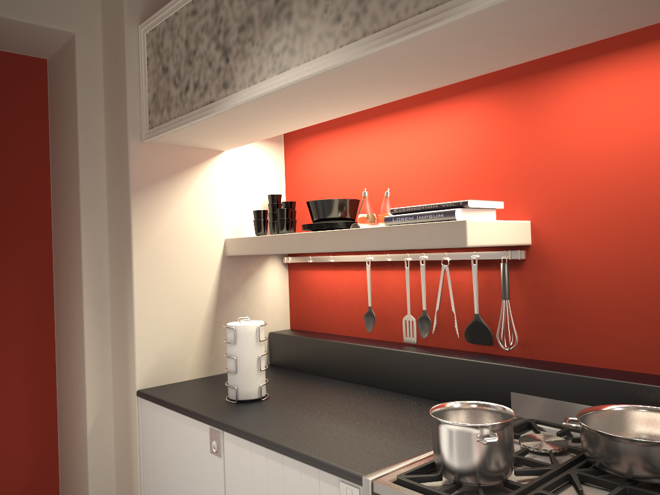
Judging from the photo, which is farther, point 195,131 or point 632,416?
point 195,131

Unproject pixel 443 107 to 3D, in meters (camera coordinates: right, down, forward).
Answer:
(0.44, -0.53, 2.22)

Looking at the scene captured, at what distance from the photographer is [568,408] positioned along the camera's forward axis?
1.72m

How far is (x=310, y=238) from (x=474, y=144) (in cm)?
72

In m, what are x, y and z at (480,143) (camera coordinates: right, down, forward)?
(0.55, -0.37, 2.10)

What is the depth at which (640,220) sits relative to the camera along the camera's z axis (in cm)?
169

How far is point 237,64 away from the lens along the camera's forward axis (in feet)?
6.31

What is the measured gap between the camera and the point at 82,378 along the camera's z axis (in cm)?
258

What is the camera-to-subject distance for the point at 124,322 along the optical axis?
2.50 meters

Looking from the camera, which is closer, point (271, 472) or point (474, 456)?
point (474, 456)

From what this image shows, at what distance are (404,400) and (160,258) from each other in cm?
121

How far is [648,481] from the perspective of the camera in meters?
1.27

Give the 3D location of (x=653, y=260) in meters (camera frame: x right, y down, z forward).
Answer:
(0.94, 0.05, 1.67)

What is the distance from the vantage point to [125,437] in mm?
2515

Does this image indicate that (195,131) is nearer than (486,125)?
No

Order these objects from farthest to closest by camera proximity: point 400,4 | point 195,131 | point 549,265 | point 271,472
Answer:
point 195,131, point 549,265, point 271,472, point 400,4

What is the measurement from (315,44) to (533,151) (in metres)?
0.84

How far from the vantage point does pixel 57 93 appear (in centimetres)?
277

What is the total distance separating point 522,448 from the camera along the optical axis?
1533 mm

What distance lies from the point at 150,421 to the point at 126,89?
4.58 ft

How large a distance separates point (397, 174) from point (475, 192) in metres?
0.39

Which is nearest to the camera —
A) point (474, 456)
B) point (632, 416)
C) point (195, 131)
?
point (474, 456)

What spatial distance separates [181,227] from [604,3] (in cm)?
191
